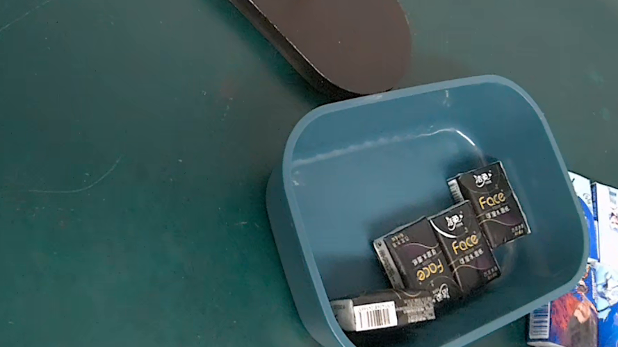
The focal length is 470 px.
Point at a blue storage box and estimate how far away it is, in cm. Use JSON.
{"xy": [375, 153], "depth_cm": 38.5}
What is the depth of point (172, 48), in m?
0.34
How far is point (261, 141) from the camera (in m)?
0.35
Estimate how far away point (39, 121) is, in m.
0.30
